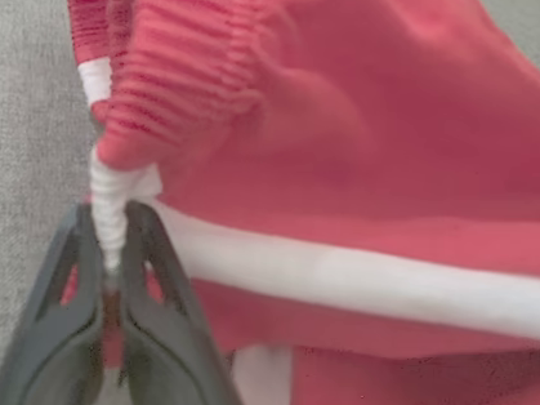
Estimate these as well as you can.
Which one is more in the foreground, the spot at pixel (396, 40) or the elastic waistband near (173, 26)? elastic waistband near (173, 26)
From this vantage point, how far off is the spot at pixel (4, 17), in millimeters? 183
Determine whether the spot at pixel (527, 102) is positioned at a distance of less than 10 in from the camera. yes
